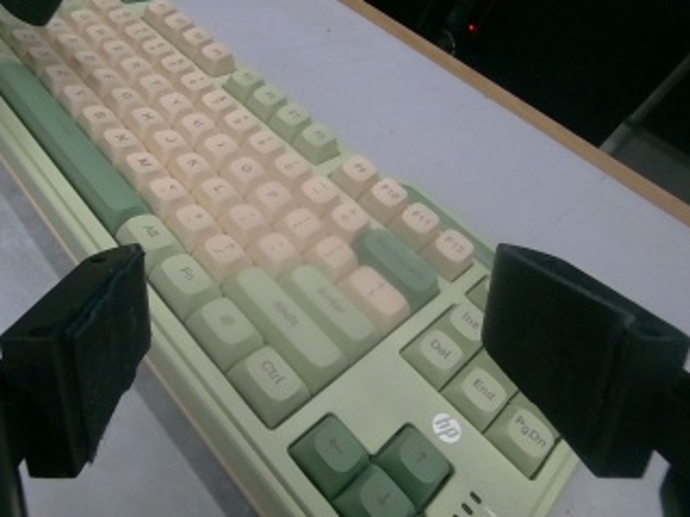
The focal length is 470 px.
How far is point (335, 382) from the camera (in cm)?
15.9
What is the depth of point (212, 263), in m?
0.173
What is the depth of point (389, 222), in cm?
21.1
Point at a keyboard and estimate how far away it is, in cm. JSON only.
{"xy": [335, 382], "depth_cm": 15.9}
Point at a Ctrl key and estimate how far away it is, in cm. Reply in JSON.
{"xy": [268, 384], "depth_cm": 14.6}
